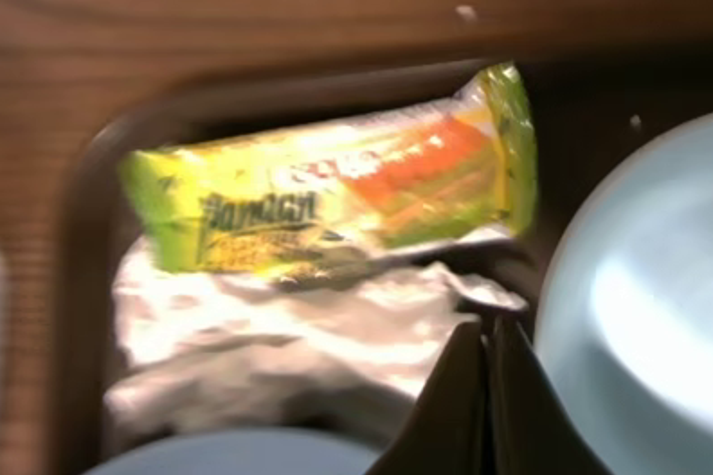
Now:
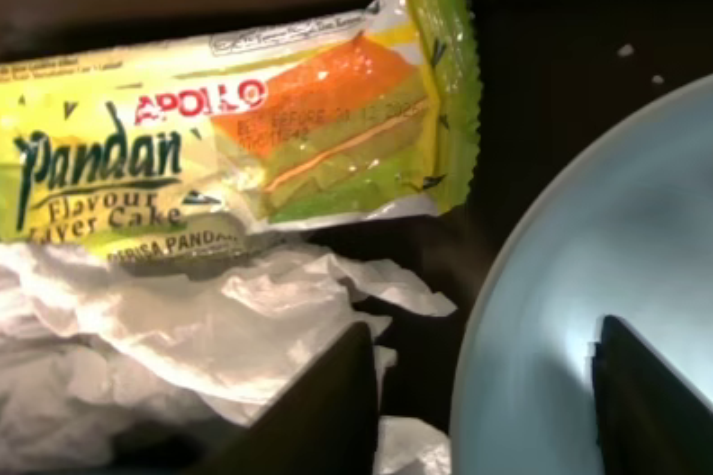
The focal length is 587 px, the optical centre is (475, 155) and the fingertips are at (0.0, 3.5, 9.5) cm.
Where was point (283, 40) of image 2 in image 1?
[394, 121]
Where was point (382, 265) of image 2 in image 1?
[470, 277]
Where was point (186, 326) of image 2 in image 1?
[334, 323]
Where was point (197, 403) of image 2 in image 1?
[346, 374]
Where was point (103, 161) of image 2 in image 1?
[259, 212]
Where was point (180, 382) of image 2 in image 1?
[335, 359]
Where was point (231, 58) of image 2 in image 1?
[356, 135]
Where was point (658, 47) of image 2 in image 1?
[659, 116]
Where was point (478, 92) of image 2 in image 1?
[534, 151]
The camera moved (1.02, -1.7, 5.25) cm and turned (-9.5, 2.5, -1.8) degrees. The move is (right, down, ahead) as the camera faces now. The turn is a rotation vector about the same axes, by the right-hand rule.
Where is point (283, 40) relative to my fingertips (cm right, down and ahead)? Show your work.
Same point in image 1: (394, 121)
Lens distortion: small
Corrected for the turn = (394, 121) rotated by (9.5, -2.5, 1.8) degrees = (368, 18)
Shift in x = 368 − 283 = 85 px
Pixels from centre = 368 − 475 = -107 px
Depth = (focal length × move right − pixels from centre × move ahead) / shift = (587 × 1.02 − (-107) × 5.25) / 85 = (598.74 − (-561.75)) / 85 = 1160.49 / 85 = 13.7 cm
Right of the camera = (x − centre x) × depth / focal length = (283 − 475) × 13.7 / 587 = -4.5 cm
Down from the camera = (y − centre y) × depth / focal length = (40 − 155) × 13.7 / 587 = -2.7 cm
Offset = (right, down, depth) − fingertips = (-4.5, -2.7, 13.7) − (0.0, 3.5, 9.5) = (-4.5, -6.2, 4.2) cm
Would the fingertips close on that exact spot? no
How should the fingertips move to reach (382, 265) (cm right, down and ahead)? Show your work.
Same point in image 1: (470, 277)
Lens distortion: small
Corrected for the turn = (470, 277) rotated by (9.5, -2.5, 1.8) degrees = (442, 177)
Shift in y = 177 − 265 = -88 px
Pixels from centre = 177 − 155 = 22 px
Depth = (focal length × move down − pixels from centre × move ahead) / shift = (587 × (-1.7) − 22 × 5.25) / (-88) = (-997.9 − 115.5) / (-88) = -1113.4 / (-88) = 12.7 cm
Right of the camera = (x − centre x) × depth / focal length = (382 − 475) × 12.7 / 587 = -2.0 cm
Down from the camera = (y − centre y) × depth / focal length = (265 − 155) × 12.7 / 587 = 2.4 cm
Offset = (right, down, depth) − fingertips = (-2.0, 2.4, 12.7) − (0.0, 3.5, 9.5) = (-2.0, -1.1, 3.2) cm
Would the fingertips close on that exact spot? no
